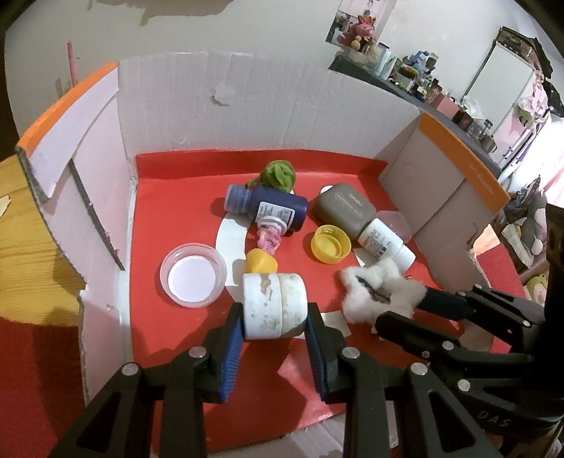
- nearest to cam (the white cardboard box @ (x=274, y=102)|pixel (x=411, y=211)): the white cardboard box @ (x=274, y=102)
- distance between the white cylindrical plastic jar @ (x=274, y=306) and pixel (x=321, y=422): 78 mm
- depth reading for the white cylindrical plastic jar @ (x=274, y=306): 98 mm
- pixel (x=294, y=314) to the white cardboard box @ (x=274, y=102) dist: 155 mm
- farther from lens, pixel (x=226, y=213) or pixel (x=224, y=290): pixel (x=226, y=213)
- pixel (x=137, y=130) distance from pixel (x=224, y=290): 136 mm
